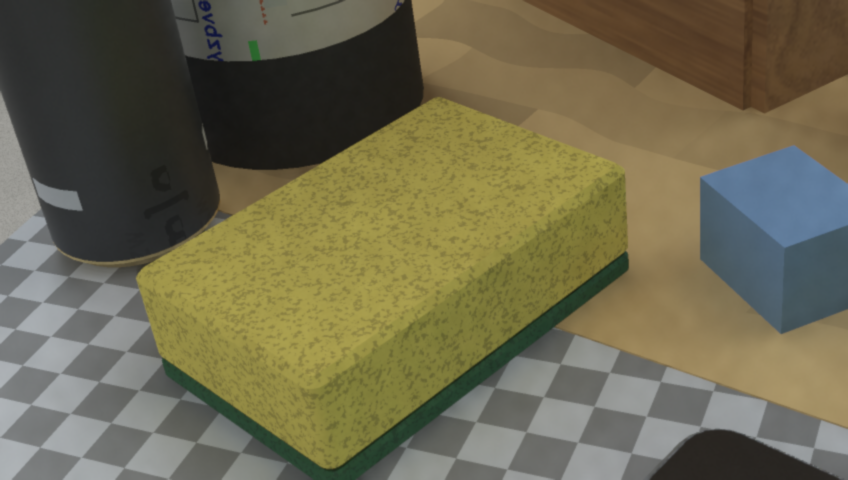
Judging by depth only, is pixel (x=55, y=234) nearer to the viewer than the sponge at (x=386, y=283)? Return a boolean. Answer: False
Guess how far pixel (x=564, y=151) is from the lens. Answer: ~347 mm.
Is the block at (x=778, y=236) at less than 500 mm from the camera? Return a boolean. Answer: True
